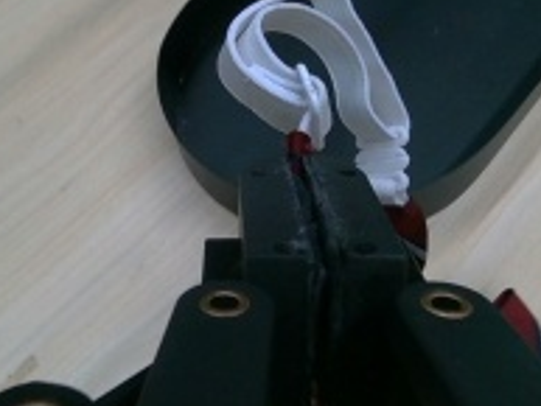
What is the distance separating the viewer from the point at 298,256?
0.08 metres

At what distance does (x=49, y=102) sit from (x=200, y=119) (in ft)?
0.27

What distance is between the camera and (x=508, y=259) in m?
0.24

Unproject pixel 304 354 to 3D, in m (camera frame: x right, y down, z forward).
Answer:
(0.004, 0.020, 0.084)

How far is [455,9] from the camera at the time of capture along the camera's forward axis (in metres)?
0.30

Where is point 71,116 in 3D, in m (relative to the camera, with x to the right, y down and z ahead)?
(-0.100, -0.044, 0.299)

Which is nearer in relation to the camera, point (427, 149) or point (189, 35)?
point (427, 149)

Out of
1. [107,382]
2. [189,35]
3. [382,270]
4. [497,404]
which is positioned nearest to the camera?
[497,404]

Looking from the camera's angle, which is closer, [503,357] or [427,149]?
[503,357]

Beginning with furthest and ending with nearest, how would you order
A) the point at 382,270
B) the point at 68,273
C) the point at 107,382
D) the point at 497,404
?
the point at 68,273, the point at 107,382, the point at 382,270, the point at 497,404

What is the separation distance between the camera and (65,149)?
288mm

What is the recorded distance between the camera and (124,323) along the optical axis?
242 mm

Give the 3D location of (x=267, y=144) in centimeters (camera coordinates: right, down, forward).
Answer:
(-0.2, -2.7, 27.4)

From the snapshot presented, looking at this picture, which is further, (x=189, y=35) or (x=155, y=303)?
(x=189, y=35)

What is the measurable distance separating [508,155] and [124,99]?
7.11 inches

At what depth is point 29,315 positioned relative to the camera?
24.8 centimetres

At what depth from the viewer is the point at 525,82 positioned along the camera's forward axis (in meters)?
0.28

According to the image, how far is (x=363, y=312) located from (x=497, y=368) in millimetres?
21

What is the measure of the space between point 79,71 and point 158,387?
0.932ft

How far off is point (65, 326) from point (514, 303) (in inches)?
6.73

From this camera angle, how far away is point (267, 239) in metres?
0.08

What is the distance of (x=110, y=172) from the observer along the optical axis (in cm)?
27.9
